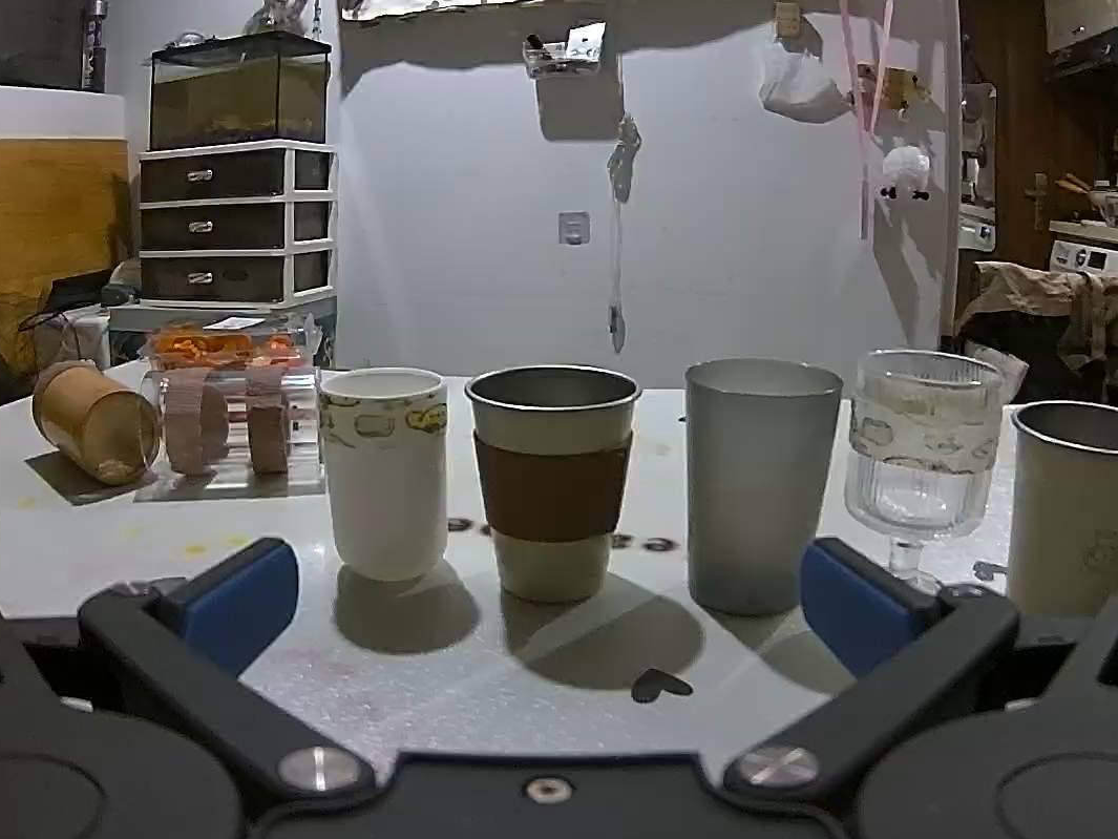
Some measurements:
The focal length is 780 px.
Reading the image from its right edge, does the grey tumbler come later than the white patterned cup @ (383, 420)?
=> no
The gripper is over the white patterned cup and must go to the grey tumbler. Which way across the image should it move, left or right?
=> right
